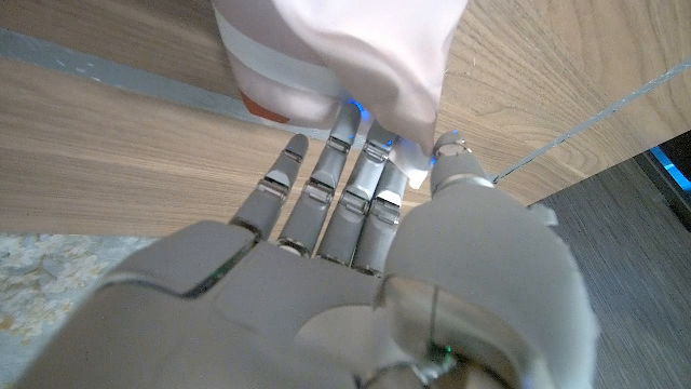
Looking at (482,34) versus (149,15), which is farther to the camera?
(482,34)

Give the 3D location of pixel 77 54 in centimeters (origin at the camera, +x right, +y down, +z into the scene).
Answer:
(-16.1, -8.1, 14.2)

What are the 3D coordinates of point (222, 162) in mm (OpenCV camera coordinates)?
(-127, -37, 241)

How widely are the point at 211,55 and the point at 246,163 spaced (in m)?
0.108

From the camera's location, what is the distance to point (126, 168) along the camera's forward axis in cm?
22.4

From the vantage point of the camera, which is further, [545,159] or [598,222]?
[598,222]

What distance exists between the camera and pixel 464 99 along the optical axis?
0.229m

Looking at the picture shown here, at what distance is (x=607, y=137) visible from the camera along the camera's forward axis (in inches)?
13.32

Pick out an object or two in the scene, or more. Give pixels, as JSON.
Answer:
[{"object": "fabric", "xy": [346, 54]}]

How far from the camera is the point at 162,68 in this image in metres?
0.156

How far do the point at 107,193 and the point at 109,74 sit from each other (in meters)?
0.152

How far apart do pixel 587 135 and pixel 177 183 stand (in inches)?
20.22

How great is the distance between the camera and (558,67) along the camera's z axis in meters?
0.216

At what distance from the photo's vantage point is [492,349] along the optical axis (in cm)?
4.5

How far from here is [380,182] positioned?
127 millimetres

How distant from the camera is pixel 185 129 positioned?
0.199m

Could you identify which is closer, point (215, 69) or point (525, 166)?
point (215, 69)

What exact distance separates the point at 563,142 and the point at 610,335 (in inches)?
61.46
